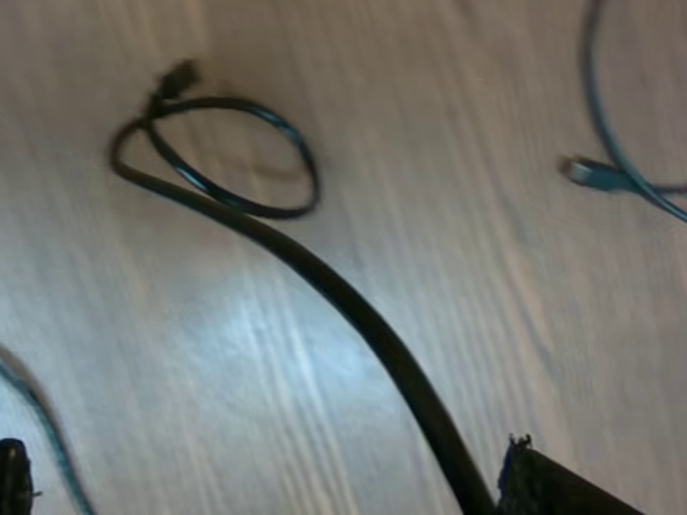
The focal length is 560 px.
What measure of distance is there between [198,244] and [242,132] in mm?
57

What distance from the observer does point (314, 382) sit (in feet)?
0.916

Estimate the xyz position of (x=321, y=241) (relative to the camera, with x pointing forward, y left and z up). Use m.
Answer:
(0.270, 0.012, 0.008)

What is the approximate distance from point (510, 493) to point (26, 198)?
234mm

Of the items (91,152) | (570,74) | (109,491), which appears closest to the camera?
(91,152)

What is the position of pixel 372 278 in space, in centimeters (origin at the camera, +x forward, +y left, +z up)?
(27.8, -1.3, -1.1)

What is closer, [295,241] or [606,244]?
[295,241]

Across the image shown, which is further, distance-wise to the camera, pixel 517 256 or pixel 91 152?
pixel 517 256

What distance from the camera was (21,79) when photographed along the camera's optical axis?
23.1 centimetres

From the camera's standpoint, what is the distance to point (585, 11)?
28.4cm

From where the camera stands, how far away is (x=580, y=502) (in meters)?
0.077

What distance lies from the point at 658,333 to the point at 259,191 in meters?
0.227

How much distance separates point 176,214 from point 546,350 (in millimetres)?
203

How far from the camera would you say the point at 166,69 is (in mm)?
245

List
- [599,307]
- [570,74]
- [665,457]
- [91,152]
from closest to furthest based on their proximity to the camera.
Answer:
1. [91,152]
2. [570,74]
3. [599,307]
4. [665,457]

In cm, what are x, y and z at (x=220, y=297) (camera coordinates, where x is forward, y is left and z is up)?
(26.3, 6.0, -1.9)

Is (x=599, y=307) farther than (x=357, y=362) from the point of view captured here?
Yes

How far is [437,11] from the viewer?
0.880 feet

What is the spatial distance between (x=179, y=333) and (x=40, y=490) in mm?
108

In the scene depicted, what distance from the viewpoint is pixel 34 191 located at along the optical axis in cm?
23.8

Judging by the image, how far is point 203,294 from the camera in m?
0.261

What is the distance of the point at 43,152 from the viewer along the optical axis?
23.7cm

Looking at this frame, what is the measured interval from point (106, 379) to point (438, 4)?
0.781 feet
